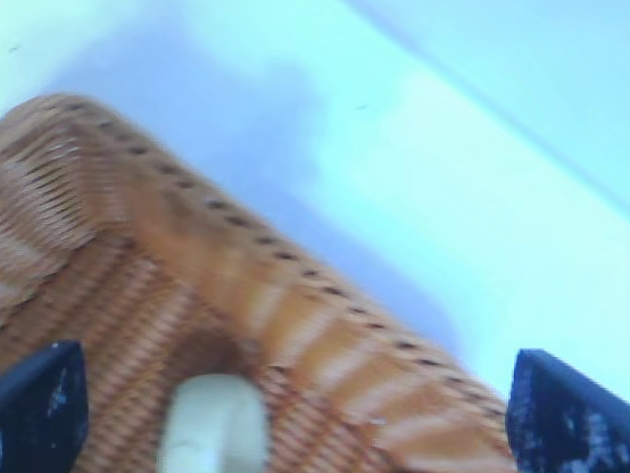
* **depth reading for pixel (43, 408):** 10 cm
* **depth reading for pixel (50, 46):** 37 cm
* **depth reading for pixel (39, 416):** 10 cm
* **depth reading for pixel (581, 434):** 10 cm
* **depth reading for pixel (239, 345):** 34 cm
* **depth reading for pixel (100, 379):** 33 cm
* **real distance pixel (581, 434) to pixel (50, 46):** 38 cm
